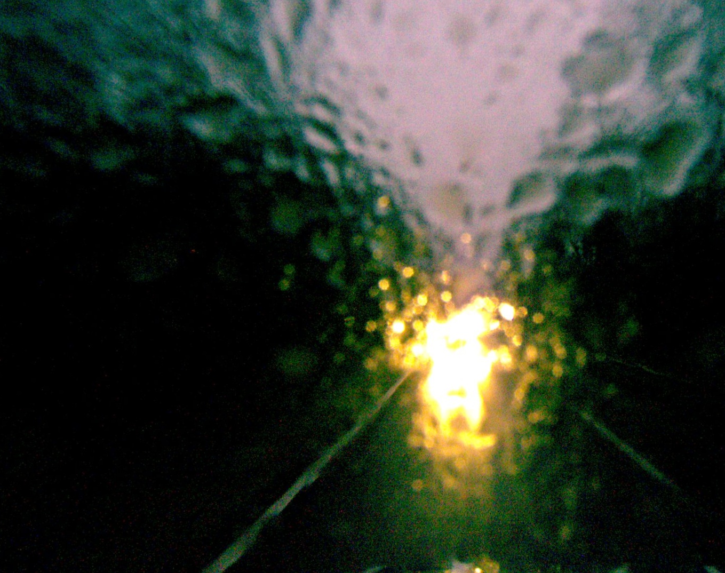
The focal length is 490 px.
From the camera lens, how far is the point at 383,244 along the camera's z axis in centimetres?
6147

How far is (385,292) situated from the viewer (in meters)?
54.7

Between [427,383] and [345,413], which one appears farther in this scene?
[427,383]

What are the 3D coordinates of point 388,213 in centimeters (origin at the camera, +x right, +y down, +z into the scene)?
(325, -929, 6321)

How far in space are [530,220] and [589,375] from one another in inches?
2395

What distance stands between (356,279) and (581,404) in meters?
39.1

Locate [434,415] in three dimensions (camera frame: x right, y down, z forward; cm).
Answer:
(116, 212, 787)

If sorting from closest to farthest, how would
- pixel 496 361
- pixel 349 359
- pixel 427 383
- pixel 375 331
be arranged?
pixel 427 383 < pixel 496 361 < pixel 349 359 < pixel 375 331

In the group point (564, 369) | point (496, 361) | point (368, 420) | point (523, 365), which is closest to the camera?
point (368, 420)

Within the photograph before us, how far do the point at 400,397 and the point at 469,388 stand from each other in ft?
5.72

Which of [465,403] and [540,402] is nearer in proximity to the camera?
[540,402]

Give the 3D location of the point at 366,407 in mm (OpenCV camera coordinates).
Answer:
(54, 2328, 9401)

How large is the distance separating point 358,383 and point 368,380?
717mm

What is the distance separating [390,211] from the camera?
200 feet

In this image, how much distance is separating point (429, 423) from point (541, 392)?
3428 mm

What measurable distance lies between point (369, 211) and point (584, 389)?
47416 mm

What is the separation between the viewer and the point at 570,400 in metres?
8.35

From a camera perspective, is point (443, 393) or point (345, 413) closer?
point (345, 413)

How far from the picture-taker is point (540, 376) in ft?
39.1

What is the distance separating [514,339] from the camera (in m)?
30.0

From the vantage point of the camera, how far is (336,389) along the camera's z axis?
12.4 m

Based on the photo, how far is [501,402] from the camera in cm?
872

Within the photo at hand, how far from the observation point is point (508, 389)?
10239 mm
